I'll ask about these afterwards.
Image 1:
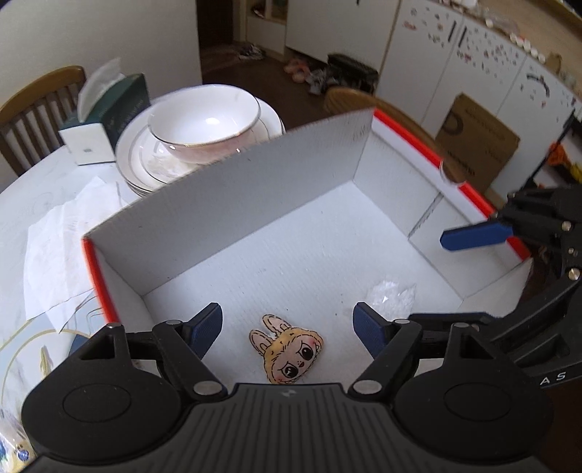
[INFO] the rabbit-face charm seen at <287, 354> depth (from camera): 0.190 meters
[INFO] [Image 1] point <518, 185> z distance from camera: 1.183 meters
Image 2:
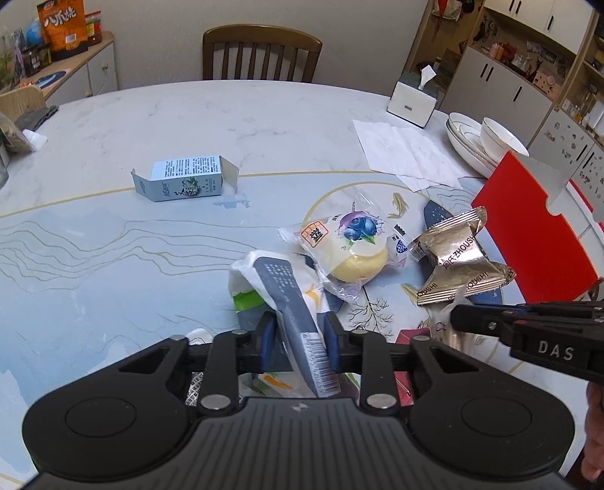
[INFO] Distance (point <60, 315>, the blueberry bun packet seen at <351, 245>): 0.248 meters
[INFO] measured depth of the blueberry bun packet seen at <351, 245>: 0.211 meters
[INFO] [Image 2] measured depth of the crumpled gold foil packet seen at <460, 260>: 0.219 meters
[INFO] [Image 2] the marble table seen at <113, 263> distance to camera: 0.207 meters
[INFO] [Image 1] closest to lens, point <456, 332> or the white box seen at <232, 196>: point <456, 332>
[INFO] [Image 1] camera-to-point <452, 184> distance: 0.208 meters
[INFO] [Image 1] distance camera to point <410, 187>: 0.254 meters
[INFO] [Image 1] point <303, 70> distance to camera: 1.936 meters
